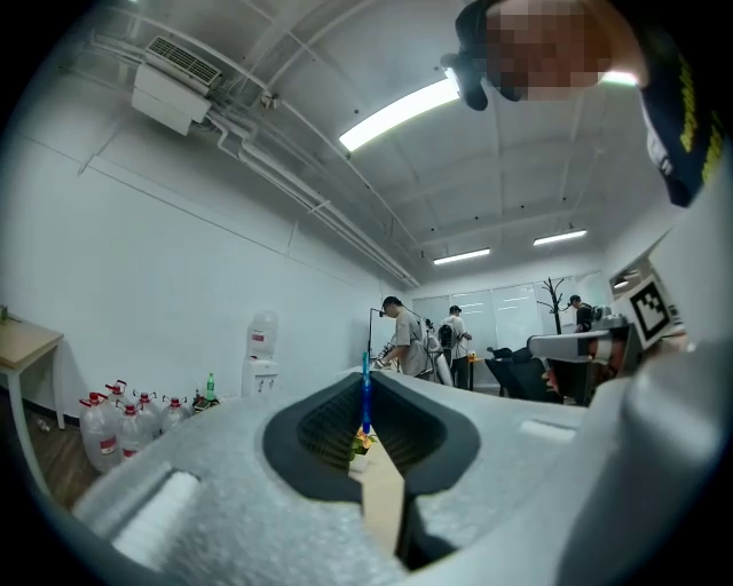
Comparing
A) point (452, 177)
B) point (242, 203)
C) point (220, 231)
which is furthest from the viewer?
point (452, 177)

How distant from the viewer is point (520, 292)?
11.631ft

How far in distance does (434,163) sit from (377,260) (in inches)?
80.24

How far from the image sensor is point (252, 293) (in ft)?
5.564

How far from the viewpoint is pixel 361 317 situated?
3.328 m

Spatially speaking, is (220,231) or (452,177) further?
(452,177)

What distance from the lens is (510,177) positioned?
2.296 meters

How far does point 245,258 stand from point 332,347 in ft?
5.728

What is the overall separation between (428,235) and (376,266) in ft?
5.100

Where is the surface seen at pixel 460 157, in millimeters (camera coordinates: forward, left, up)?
(2132, -1483, 2118)

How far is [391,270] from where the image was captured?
3874mm

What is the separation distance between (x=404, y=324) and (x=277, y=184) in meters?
2.091

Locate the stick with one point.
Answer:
(367,394)

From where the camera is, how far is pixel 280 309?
1.953 metres

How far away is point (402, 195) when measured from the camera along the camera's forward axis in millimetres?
2877

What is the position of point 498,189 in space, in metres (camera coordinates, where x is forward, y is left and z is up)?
(2.543, -2.507, 1.941)

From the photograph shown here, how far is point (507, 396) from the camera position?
1482 mm

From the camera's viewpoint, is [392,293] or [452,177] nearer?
[452,177]
